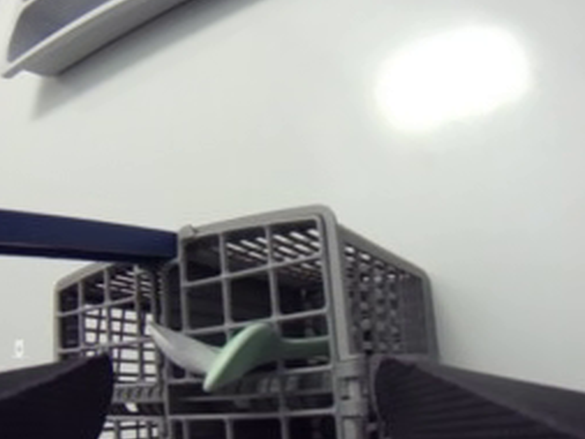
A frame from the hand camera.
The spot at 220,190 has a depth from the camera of 35.2 cm.
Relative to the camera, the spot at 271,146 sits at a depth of 33.7 cm.
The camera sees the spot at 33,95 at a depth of 53.3 cm.
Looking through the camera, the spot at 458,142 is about 27.2 cm away.
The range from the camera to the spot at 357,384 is 14.9 cm.
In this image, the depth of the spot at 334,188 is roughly 30.7 cm.
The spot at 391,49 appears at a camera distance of 30.6 cm.
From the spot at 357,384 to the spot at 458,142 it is 16.8 cm.
